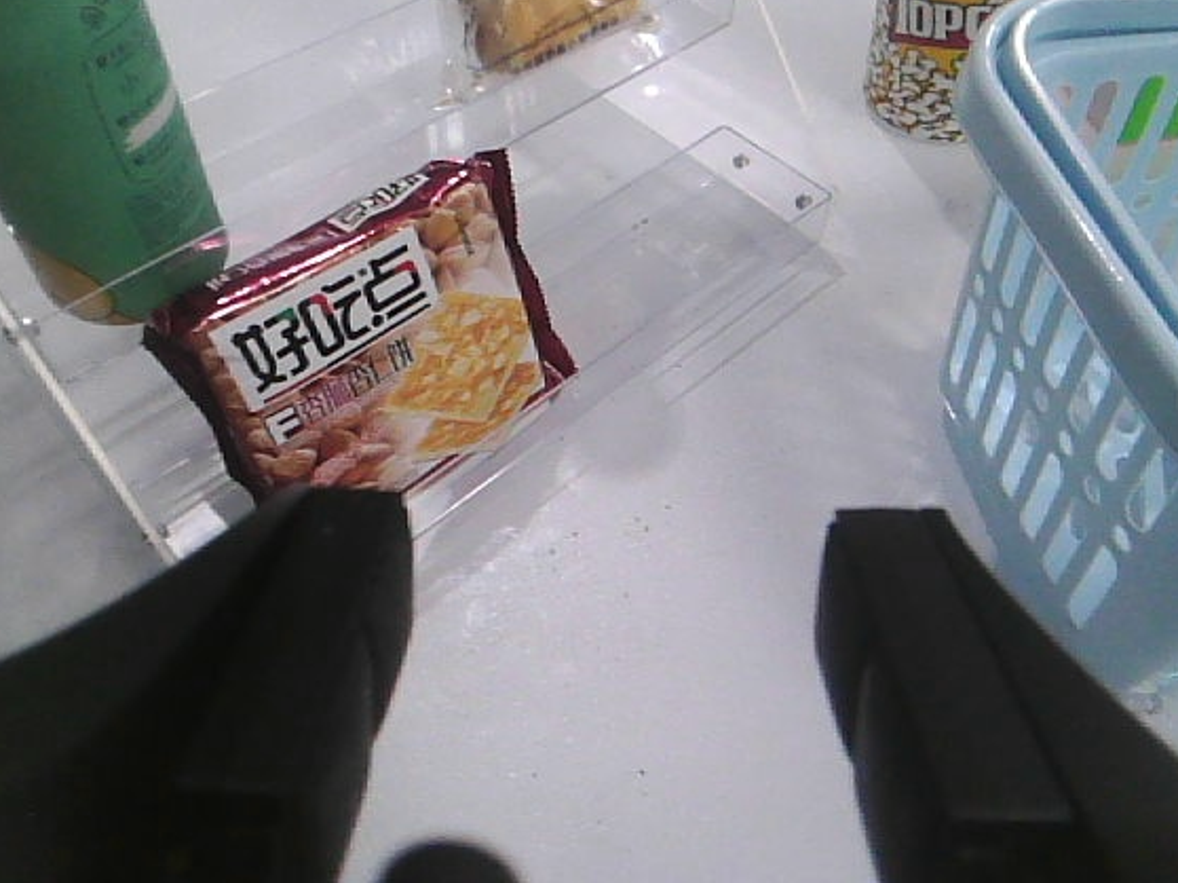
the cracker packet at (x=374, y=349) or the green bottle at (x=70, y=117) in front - the green bottle
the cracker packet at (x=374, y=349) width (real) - 137 mm
